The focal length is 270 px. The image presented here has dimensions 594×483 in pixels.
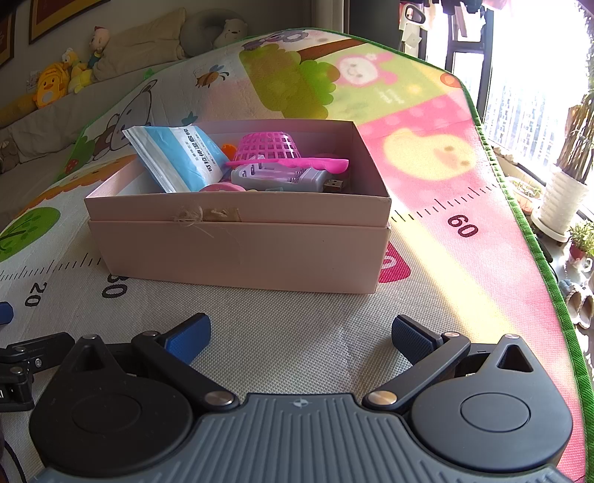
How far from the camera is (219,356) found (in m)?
0.139

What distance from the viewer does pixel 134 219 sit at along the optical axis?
0.150m

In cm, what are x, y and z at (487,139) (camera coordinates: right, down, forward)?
(26.2, -15.6, 30.1)

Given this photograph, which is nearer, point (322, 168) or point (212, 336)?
point (212, 336)

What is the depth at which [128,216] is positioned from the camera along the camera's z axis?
0.149 m

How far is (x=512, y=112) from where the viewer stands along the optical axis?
170.7 cm

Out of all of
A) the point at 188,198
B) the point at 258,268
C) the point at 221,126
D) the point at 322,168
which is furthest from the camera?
the point at 221,126

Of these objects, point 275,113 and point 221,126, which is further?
point 275,113

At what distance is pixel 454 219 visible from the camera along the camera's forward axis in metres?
0.238

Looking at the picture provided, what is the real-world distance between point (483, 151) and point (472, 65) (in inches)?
110.61

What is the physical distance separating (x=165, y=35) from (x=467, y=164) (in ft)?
4.386

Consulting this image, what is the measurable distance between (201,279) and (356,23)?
42.23 inches

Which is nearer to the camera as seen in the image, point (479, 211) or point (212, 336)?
point (212, 336)

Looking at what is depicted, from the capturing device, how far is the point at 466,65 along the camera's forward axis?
2023mm

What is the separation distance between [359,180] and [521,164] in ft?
7.543

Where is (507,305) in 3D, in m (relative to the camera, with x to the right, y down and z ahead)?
(0.147, 0.039, 0.154)

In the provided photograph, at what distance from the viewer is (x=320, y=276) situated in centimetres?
16.5

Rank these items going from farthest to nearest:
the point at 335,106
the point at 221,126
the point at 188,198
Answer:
1. the point at 335,106
2. the point at 221,126
3. the point at 188,198

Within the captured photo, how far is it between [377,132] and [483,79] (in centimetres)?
262.9

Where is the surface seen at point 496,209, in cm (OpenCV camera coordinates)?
(20.1, -4.2, 23.0)

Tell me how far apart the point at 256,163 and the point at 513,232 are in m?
0.248

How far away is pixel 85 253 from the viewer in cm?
20.5

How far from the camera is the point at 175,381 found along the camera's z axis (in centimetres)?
6.1
